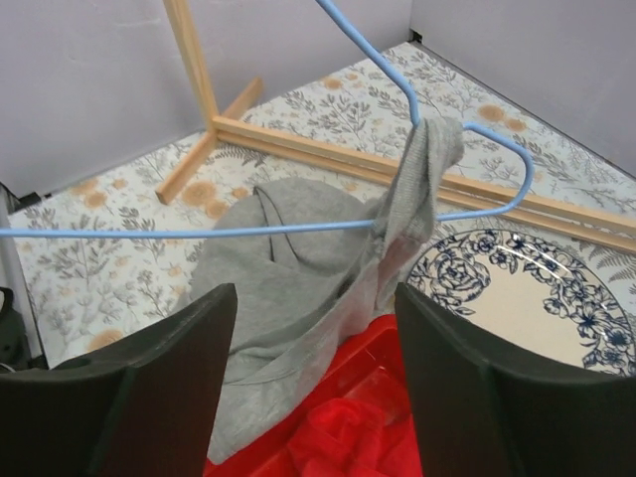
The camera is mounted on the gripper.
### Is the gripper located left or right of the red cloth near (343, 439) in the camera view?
Left.

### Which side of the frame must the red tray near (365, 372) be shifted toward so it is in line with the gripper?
Left.

